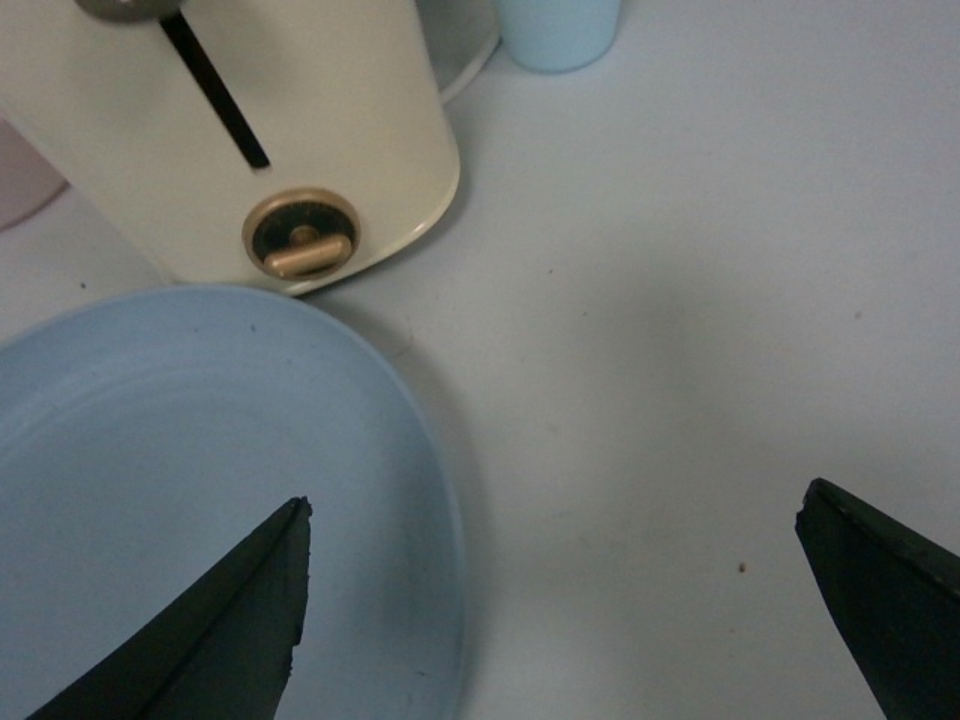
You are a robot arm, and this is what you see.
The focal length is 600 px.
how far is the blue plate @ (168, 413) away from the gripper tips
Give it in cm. 17.8
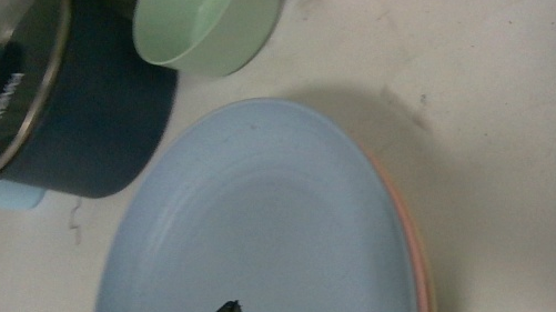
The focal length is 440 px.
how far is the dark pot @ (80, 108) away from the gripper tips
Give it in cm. 29.5
